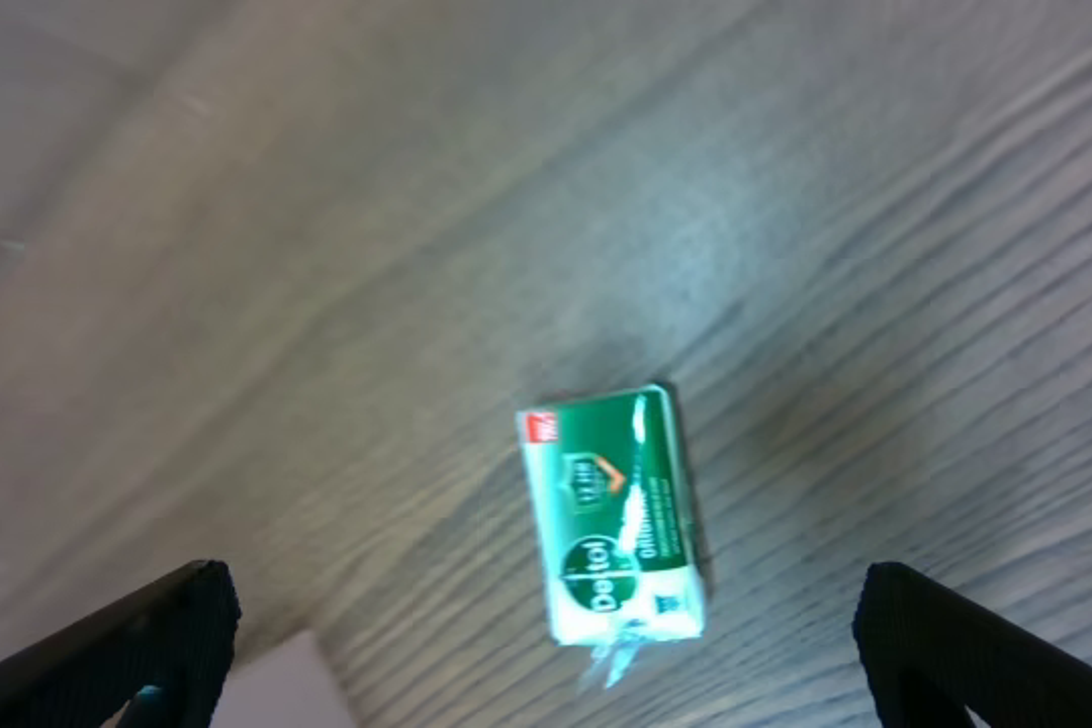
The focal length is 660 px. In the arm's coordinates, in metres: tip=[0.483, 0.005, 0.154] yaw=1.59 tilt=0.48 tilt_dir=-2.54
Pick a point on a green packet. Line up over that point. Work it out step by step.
Green packet: at (603, 441)
Spot straight below the gripper: (647, 449)
Offset right in the image: about -0.015 m
Offset up in the image: about 0.001 m
Image right, in the arm's axes = (cos(yaw), sin(yaw)) = (cos(1.59), sin(1.59)) = (-0.019, 1.000)
Image up, in the arm's axes = (-sin(yaw), cos(yaw)) = (-1.000, -0.019)
Move = offset right * image right + offset up * image up = -0.015 * (-0.019, 1.000) + 0.001 * (-1.000, -0.019) = (-0.001, -0.015) m
Goal = tip + move = (0.483, 0.005) + (-0.001, -0.015) = (0.482, -0.010) m
Length of the move = sqrt((-0.001)^2 + (-0.015)^2) = 0.015 m
Lined up before moving (within 0.02 m)? 0.015 < 0.02, so yes
